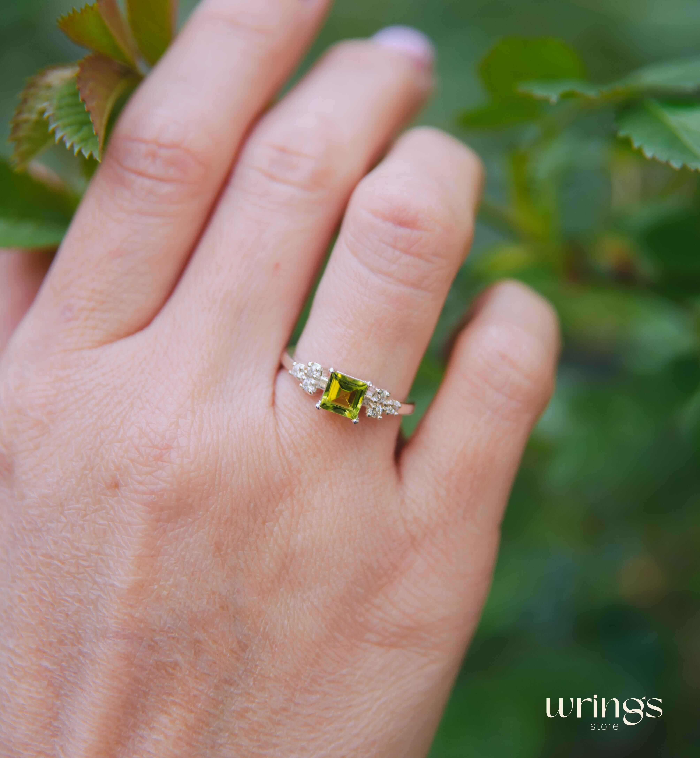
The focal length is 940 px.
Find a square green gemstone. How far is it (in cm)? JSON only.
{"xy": [343, 395], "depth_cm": 13.2}
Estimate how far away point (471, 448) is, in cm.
13.9
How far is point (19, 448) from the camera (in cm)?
13.8
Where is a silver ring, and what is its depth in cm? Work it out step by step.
Position in the image: (344, 391)
Edges: (282, 364), (406, 415)
Size in pixels = √((406 − 282)² + (415 − 364)²) = 134 px
True size ≈ 1.9 cm
Depth = focal length × true size / size in pixels = 940 × 1.9 / 134 = 13.3 cm
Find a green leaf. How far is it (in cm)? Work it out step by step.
Position in the image: (515, 71)
Edges: (463, 124), (563, 42)
Size in pixels = √((563 − 463)² + (124 − 42)²) = 129 px
True size ≈ 2.1 cm
Depth = focal length × true size / size in pixels = 940 × 2.1 / 129 = 15.3 cm
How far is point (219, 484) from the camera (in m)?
0.132
